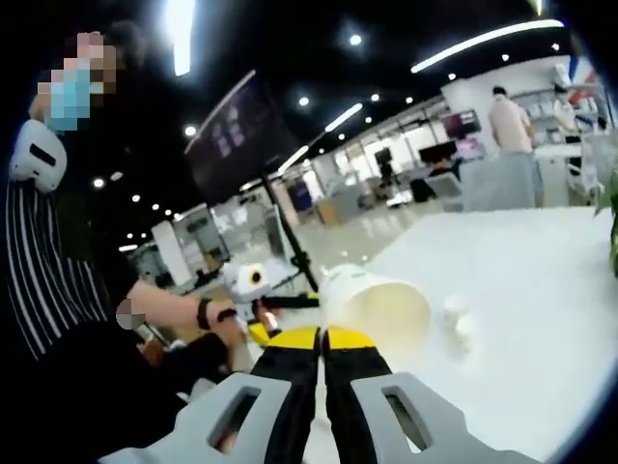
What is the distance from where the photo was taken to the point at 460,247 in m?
0.66

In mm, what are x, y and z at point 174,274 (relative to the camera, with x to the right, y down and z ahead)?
(-4188, 1107, 4779)

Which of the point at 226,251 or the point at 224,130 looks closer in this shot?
the point at 224,130

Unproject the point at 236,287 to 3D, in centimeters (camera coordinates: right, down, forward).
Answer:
(-15.1, 9.4, 34.4)

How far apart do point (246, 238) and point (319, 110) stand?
396.0 cm

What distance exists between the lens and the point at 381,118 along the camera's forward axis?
4.83 m

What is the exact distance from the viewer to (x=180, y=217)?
5116 millimetres

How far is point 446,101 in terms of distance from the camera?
11.154 feet

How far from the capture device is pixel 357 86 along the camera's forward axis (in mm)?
3160

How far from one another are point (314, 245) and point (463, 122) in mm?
3905

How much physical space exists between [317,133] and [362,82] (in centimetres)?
196.7

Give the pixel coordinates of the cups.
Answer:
[384, 317]

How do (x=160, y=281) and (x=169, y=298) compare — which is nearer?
(x=169, y=298)

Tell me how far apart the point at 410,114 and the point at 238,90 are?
559.5 cm

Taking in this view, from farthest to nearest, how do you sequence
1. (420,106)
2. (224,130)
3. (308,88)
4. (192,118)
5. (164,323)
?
(420,106)
(308,88)
(192,118)
(224,130)
(164,323)

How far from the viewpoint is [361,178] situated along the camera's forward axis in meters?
5.42

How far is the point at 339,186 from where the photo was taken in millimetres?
5420

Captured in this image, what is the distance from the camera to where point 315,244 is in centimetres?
478.5
